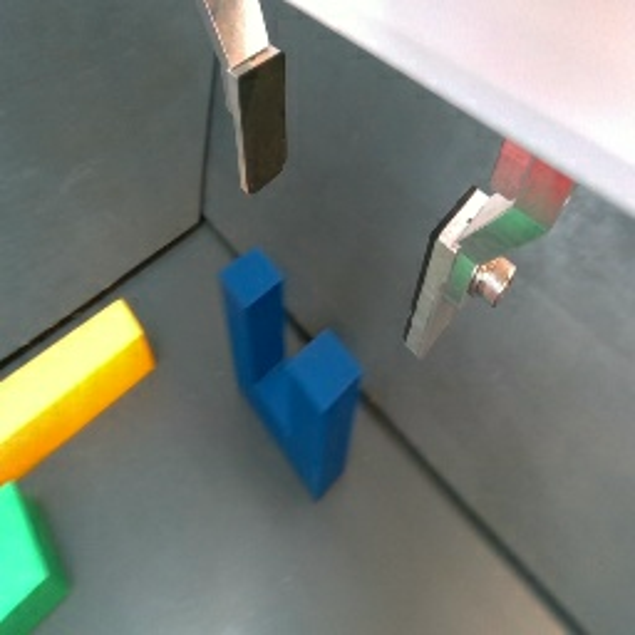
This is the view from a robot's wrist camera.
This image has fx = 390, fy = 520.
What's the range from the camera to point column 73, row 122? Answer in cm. The camera is 34.5 centimeters from point column 73, row 122.
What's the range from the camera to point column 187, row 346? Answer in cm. The camera is 34.3 centimeters from point column 187, row 346.
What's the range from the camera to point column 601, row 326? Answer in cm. The camera is 24.2 centimeters from point column 601, row 326.
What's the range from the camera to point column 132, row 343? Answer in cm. The camera is 30.1 centimeters from point column 132, row 343.
